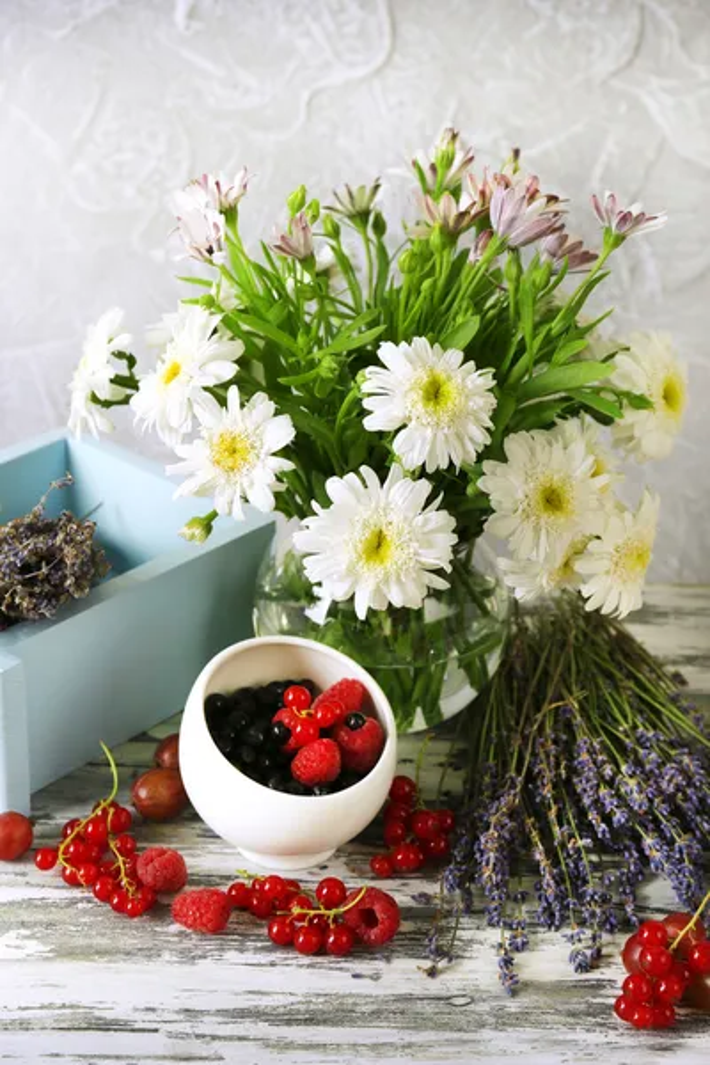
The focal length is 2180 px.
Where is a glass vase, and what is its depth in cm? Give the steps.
Location: (402, 638)
Edge pixels: (254, 597), (499, 654)
Size in pixels = √((499 − 254)² + (654 − 597)²) = 252 px
Actual size ≈ 11.5 cm
Distance from the camera = focal length × actual size / size in pixels = 2180 × 11.5 / 252 = 99.5 cm
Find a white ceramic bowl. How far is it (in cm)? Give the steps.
Location: (258, 803)
Edge pixels: (258, 638), (297, 868)
Size in pixels = √((297 − 258)² + (868 − 638)²) = 233 px
Actual size ≈ 9.9 cm
Distance from the camera = focal length × actual size / size in pixels = 2180 × 9.9 / 233 = 92.6 cm
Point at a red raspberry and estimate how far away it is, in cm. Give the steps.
Location: (371, 916)
Edge pixels: (352, 891), (391, 938)
Size in pixels = √((391 − 352)² + (938 − 891)²) = 61 px
Actual size ≈ 2.5 cm
Distance from the camera = focal length × actual size / size in pixels = 2180 × 2.5 / 61 = 89.3 cm
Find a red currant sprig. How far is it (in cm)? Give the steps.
Location: (412, 831)
Edge pixels: (403, 872), (416, 781)
Size in pixels = √((416 − 403)² + (872 − 781)²) = 92 px
Actual size ≈ 4.0 cm
Distance from the camera = focal length × actual size / size in pixels = 2180 × 4.0 / 92 = 94.8 cm
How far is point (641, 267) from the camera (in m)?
1.143
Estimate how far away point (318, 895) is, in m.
0.912
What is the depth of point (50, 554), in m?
0.970
